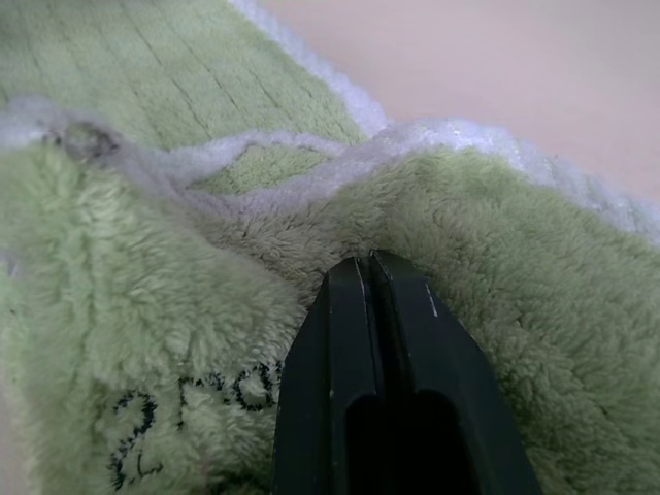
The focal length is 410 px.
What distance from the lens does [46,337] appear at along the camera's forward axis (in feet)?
0.23

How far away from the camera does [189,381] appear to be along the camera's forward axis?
0.230 feet

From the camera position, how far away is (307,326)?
67 mm

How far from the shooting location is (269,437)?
6.7 centimetres

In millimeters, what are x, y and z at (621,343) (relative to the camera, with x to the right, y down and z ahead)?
(53, 17, 72)

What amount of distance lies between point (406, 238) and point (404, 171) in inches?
0.87

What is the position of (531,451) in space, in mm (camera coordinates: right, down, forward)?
(34, 33, 66)

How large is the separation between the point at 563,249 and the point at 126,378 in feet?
0.30

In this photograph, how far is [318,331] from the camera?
67 millimetres

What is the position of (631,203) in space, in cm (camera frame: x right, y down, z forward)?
(7.9, -1.1, 10.3)

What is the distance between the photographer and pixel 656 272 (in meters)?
0.08

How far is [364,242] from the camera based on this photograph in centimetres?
9.6

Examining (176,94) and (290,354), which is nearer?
(290,354)

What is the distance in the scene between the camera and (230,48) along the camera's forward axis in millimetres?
157

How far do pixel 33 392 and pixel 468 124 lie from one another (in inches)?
4.96

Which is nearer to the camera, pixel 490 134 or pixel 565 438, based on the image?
pixel 565 438

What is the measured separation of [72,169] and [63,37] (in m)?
0.12

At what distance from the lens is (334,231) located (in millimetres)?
98

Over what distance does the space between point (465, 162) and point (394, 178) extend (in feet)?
0.07

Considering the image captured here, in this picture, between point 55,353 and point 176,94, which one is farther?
point 176,94

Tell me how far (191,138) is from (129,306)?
2.58 inches
